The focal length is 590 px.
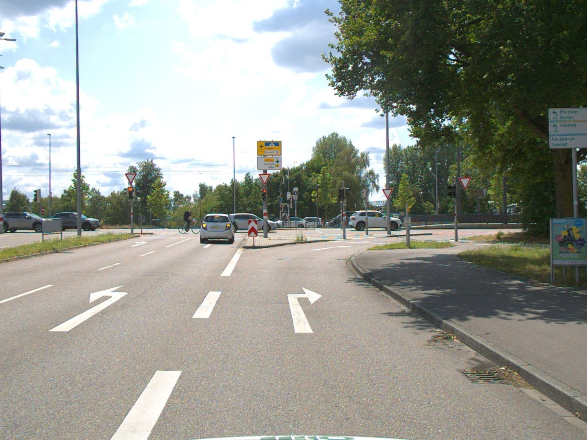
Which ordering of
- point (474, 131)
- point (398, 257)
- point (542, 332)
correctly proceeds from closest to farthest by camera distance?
point (542, 332) < point (398, 257) < point (474, 131)

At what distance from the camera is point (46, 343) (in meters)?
6.82

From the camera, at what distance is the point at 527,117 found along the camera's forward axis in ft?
52.4

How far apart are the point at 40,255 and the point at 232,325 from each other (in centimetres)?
1483

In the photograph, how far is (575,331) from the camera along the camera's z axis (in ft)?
23.9

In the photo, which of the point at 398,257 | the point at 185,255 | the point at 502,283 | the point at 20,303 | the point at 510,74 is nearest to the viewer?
the point at 20,303

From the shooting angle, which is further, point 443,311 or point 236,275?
point 236,275

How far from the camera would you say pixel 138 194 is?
40.5m

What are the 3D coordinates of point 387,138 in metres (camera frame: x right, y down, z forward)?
(6.79, -5.64, 42.88)

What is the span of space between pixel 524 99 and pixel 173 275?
30.4ft

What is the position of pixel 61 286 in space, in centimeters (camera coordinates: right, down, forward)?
(-474, 130, 1198)

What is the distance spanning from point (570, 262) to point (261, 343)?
7.53m

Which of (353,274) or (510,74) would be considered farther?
(353,274)

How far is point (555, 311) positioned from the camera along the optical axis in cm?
859

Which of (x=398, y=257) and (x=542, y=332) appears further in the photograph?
(x=398, y=257)

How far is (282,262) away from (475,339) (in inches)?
473

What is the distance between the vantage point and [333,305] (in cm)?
1003

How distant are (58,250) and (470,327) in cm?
1876

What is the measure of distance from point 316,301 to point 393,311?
67.4 inches

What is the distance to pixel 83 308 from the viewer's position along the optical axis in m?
9.17

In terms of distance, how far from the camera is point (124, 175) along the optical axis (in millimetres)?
40145

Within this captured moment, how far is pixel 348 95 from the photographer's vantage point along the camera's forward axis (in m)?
17.0

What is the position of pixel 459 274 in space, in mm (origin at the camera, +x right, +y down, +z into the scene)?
(3749, 1181, 13519)
